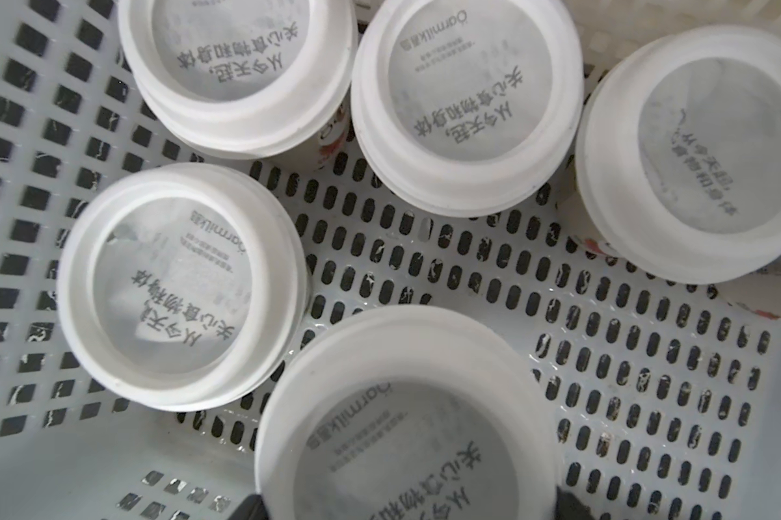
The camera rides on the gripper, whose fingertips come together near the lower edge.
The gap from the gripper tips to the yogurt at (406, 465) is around 18 millimeters.
